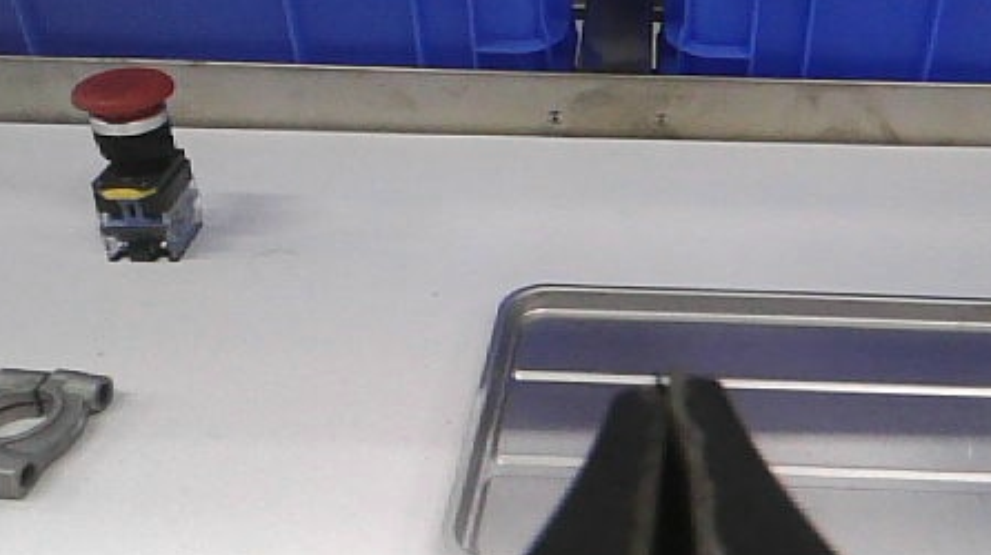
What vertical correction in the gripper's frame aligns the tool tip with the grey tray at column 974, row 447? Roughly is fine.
153 millimetres down.
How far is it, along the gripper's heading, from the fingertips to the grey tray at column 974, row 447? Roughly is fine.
225 millimetres.
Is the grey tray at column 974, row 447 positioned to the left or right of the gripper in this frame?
Right.
